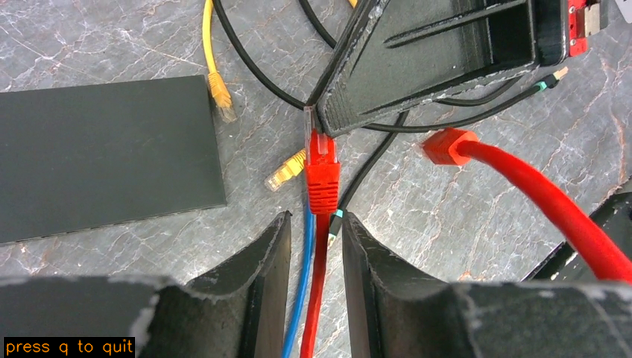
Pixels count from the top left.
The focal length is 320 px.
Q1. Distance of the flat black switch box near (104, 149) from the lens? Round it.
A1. The camera is 22 cm from the flat black switch box near (104, 149).

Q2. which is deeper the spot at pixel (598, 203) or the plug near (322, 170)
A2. The spot at pixel (598, 203) is the farther one.

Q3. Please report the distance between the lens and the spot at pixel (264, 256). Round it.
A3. 9 cm from the camera.

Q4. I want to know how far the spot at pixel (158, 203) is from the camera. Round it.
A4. It's about 22 cm away.

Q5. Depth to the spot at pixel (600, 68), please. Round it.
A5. Estimated at 36 cm.

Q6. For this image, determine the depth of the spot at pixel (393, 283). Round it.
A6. Close to 7 cm.

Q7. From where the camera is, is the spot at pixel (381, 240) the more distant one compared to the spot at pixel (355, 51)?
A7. yep

